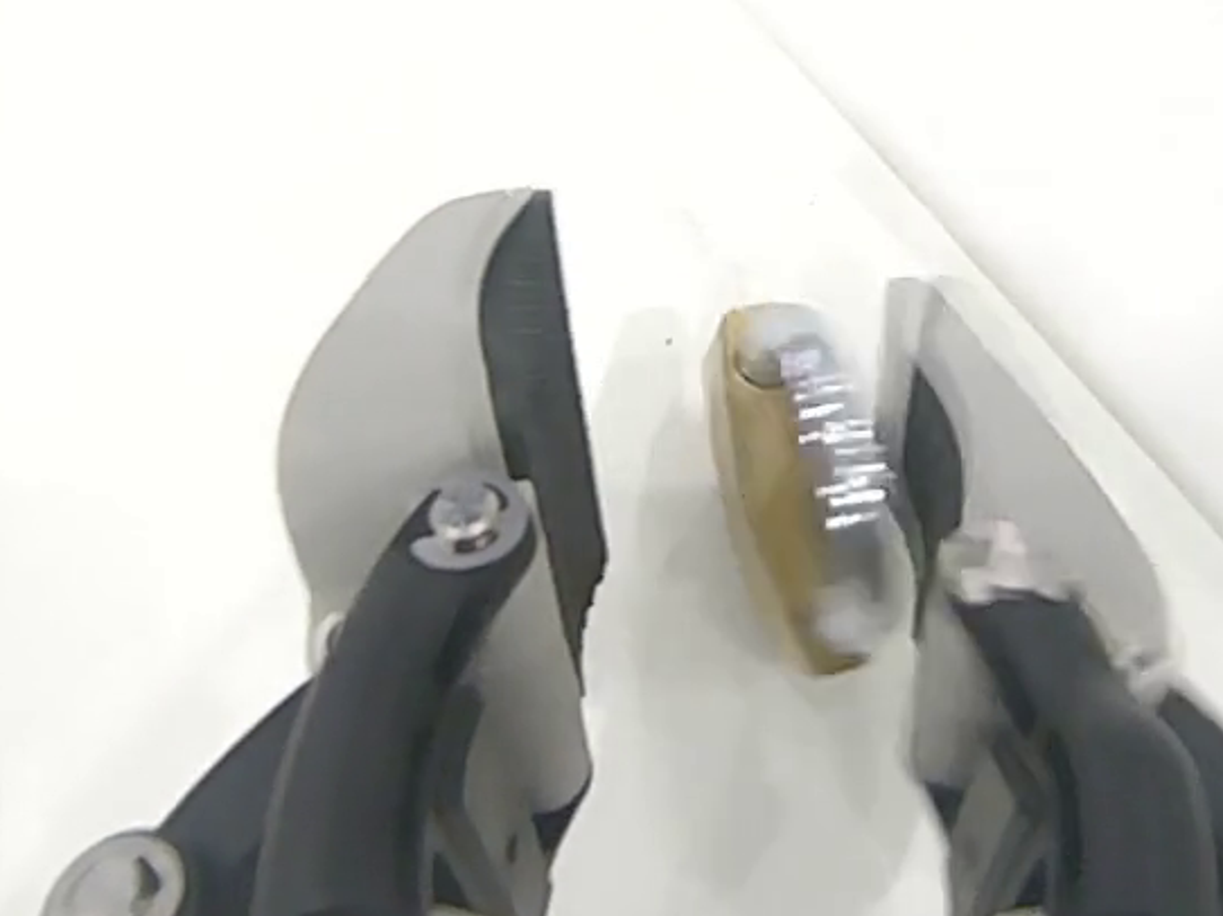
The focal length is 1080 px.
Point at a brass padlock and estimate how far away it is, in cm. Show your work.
Location: (799, 472)
Edge pixels: (766, 306), (849, 671)
Apparent size = √((849 - 766)² + (671 - 306)²) = 374 px
Real size ≈ 4.1 cm
Distance from the camera = focal length × real size / apparent size = 1080 × 4.1 / 374 = 11.8 cm
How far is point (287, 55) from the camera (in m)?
0.170
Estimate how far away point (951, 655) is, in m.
0.084
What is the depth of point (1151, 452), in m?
0.160
